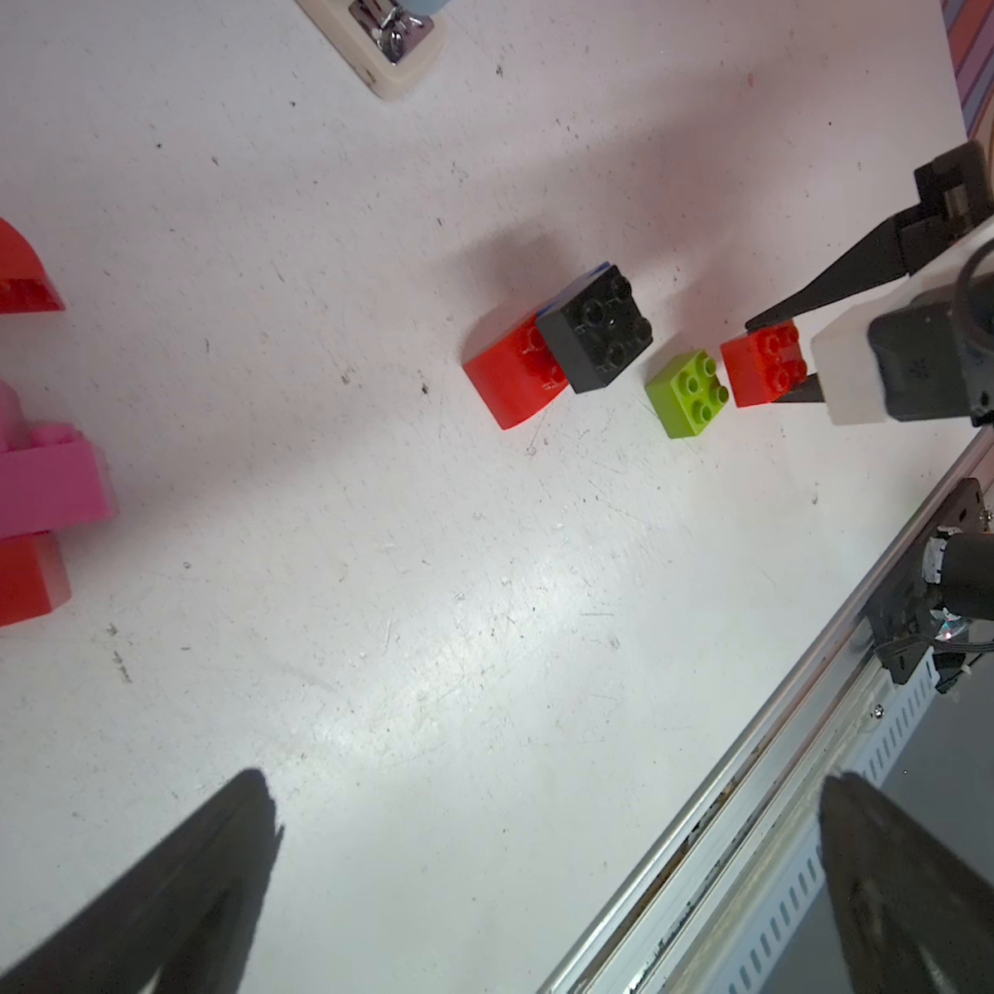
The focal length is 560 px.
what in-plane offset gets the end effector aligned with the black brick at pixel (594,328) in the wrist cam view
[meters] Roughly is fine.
0.02 right; 0.05 up
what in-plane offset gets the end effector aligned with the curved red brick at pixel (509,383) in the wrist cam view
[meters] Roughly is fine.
0.01 left; 0.02 up
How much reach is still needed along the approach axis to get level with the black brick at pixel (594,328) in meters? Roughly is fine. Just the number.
0.15
